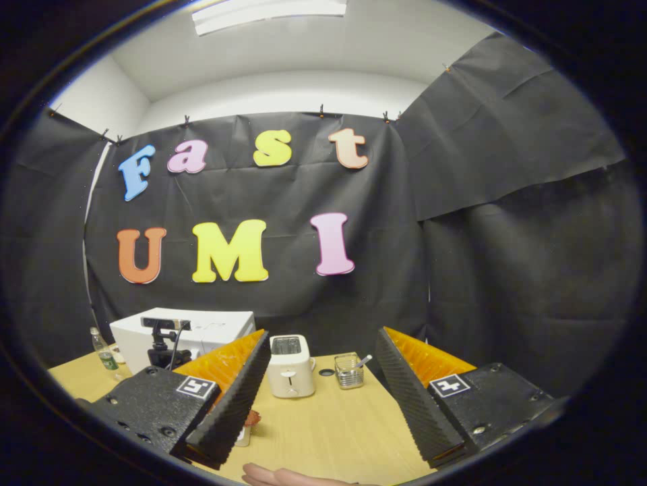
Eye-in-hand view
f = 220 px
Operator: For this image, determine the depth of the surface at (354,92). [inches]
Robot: 44.6 inches
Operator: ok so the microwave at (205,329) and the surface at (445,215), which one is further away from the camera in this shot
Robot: The surface at (445,215)
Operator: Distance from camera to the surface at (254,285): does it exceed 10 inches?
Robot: Yes
